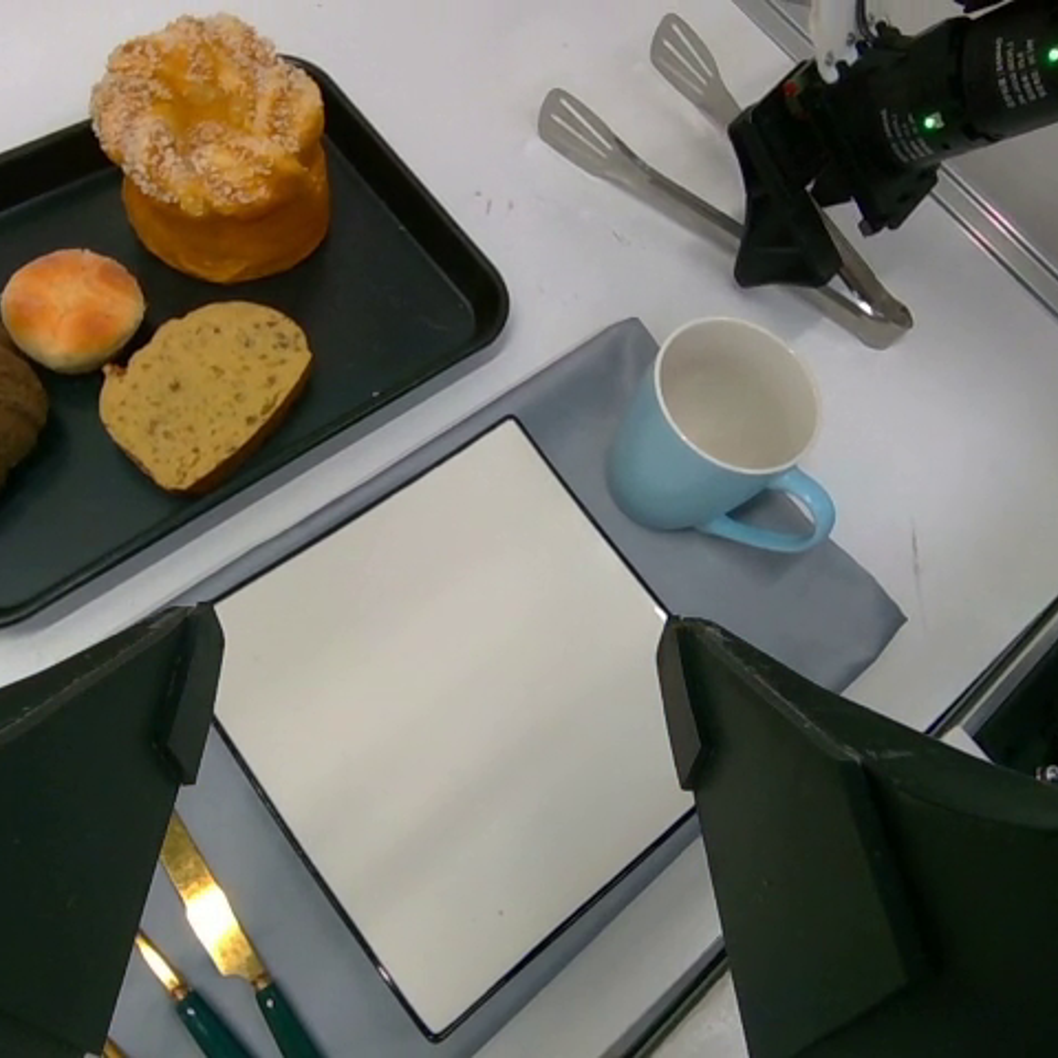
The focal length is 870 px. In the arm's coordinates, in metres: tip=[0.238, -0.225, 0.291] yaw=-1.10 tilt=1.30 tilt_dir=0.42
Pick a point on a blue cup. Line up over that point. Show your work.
Blue cup: pixel (721, 430)
Where the gripper would land: (348, 807)
Gap right in the picture ≈ 0.176 m
Gap up in the picture ≈ 0.187 m
Picture right, in the arm's axes = (cos(yaw), sin(yaw)) = (cos(-1.10), sin(-1.10)) = (0.454, -0.891)
Picture up, in the arm's axes = (-sin(yaw), cos(yaw)) = (0.891, 0.454)
Move = gap right * picture right + gap up * picture up = 0.176 * (0.454, -0.891) + 0.187 * (0.891, 0.454) = (0.247, -0.072) m
Target = tip + move = (0.238, -0.225) + (0.247, -0.072) = (0.485, -0.297) m
Distance to move = sqrt(0.247^2 + (-0.072)^2) = 0.257 m
Already lined up (within 0.02 m)? 0.257 >= 0.02, so no
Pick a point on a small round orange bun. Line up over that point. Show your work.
Small round orange bun: pixel (71, 307)
Where the gripper would land: (348, 807)
Gap right in the picture ≈ -0.154 m
Gap up in the picture ≈ 0.227 m
Picture right, in the arm's axes = (cos(yaw), sin(yaw)) = (cos(-1.10), sin(-1.10)) = (0.454, -0.891)
Picture up, in the arm's axes = (-sin(yaw), cos(yaw)) = (0.891, 0.454)
Move = gap right * picture right + gap up * picture up = -0.154 * (0.454, -0.891) + 0.227 * (0.891, 0.454) = (0.132, 0.240) m
Target = tip + move = (0.238, -0.225) + (0.132, 0.240) = (0.370, 0.015) m
Distance to move = sqrt(0.132^2 + 0.240^2) = 0.274 m
Already lined up (within 0.02 m)? 0.274 >= 0.02, so no
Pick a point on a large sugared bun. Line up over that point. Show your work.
Large sugared bun: pixel (212, 142)
Where the gripper would land: (348, 807)
Gap right in the picture ≈ -0.093 m
Gap up in the picture ≈ 0.310 m
Picture right, in the arm's axes = (cos(yaw), sin(yaw)) = (cos(-1.10), sin(-1.10)) = (0.454, -0.891)
Picture up, in the arm's axes = (-sin(yaw), cos(yaw)) = (0.891, 0.454)
Move = gap right * picture right + gap up * picture up = -0.093 * (0.454, -0.891) + 0.310 * (0.891, 0.454) = (0.234, 0.224) m
Target = tip + move = (0.238, -0.225) + (0.234, 0.224) = (0.472, -0.001) m
Distance to move = sqrt(0.234^2 + 0.224^2) = 0.324 m
Already lined up (within 0.02 m)? 0.324 >= 0.02, so no
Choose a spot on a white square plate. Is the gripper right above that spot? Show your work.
White square plate: pixel (424, 574)
Where the gripper would land: (348, 807)
Gap right in the picture ≈ 0.030 m
Gap up in the picture ≈ 0.112 m
Picture right, in the arm's axes = (cos(yaw), sin(yaw)) = (cos(-1.10), sin(-1.10)) = (0.454, -0.891)
Picture up, in the arm's axes = (-sin(yaw), cos(yaw)) = (0.891, 0.454)
Move = gap right * picture right + gap up * picture up = 0.030 * (0.454, -0.891) + 0.112 * (0.891, 0.454) = (0.113, 0.024) m
Target = tip + move = (0.238, -0.225) + (0.113, 0.024) = (0.351, -0.201) m
Distance to move = sqrt(0.113^2 + 0.024^2) = 0.116 m
Lined up (within 0.02 m)? 0.116 >= 0.02, so no
